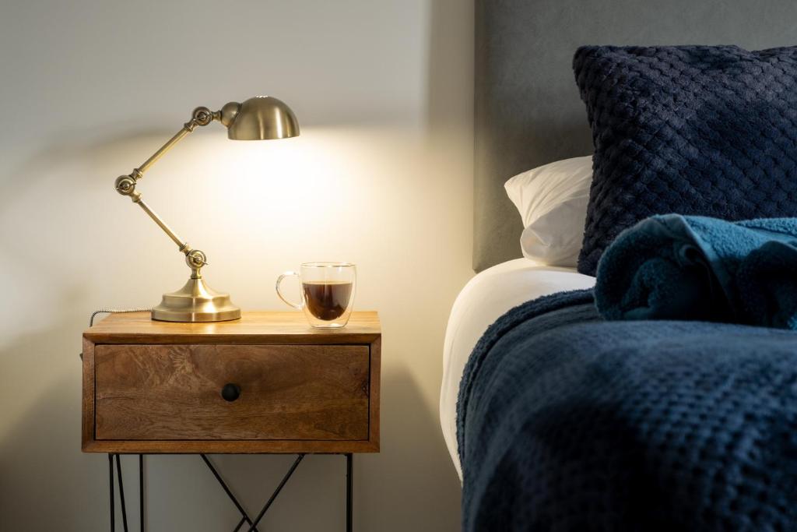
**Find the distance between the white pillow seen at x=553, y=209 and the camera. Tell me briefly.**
Depth: 1.66 meters.

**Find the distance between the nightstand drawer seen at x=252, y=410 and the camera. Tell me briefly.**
Depth: 1.67 meters.

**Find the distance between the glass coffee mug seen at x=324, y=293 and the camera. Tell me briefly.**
Depth: 1.69 meters.

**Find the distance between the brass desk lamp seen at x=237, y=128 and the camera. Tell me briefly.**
Depth: 1.72 meters.

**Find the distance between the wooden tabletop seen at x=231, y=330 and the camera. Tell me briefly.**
Depth: 1.69 meters.

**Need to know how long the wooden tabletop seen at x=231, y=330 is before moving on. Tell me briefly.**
About 0.42 meters, I think.

